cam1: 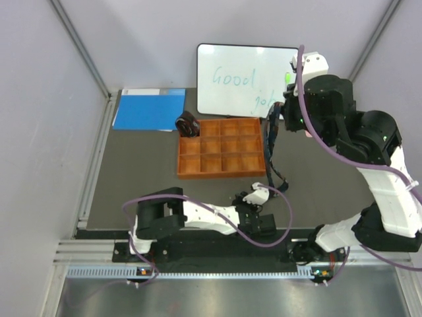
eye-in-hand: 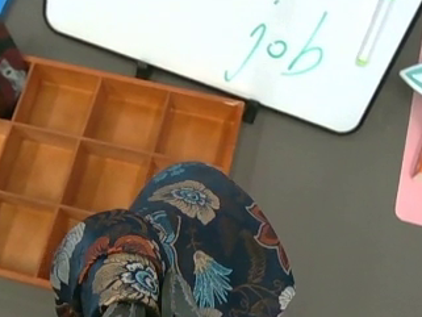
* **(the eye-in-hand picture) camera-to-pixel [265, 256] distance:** 19.7 cm.
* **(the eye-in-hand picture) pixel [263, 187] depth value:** 63.0 cm.
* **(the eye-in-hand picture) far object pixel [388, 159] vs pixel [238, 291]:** Pixel [388, 159].
